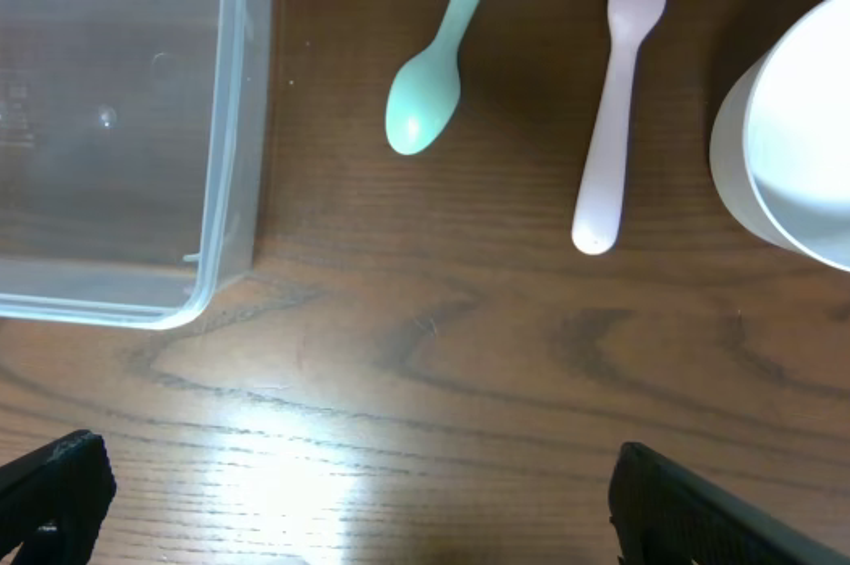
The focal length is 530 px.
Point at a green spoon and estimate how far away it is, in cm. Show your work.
Position in the image: (427, 83)
Endpoints: (402, 68), (459, 81)
Apparent size = √((459 − 402)² + (81 − 68)²) = 58 px
Physical size ≈ 2.9 cm
Distance from the camera = focal length × physical size ÷ apparent size = 530 × 2.9 ÷ 58 = 26.5 cm
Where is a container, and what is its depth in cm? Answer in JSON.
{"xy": [54, 118], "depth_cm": 28.0}
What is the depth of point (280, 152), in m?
0.27
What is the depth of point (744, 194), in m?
0.23
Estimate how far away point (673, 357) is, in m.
0.27
